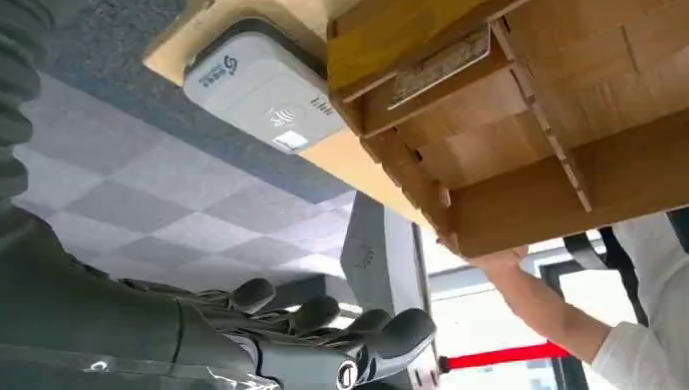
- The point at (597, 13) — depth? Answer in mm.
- The camera is 231 mm from the point at (597, 13).
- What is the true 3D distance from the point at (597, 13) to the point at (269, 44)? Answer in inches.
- ~7.3 in
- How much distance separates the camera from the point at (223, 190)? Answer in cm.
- Around 207.5 cm.
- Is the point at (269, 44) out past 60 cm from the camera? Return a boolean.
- false
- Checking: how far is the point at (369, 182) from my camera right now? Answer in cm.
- About 51.7 cm.
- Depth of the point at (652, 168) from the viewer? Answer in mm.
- Roughly 288 mm from the viewpoint.
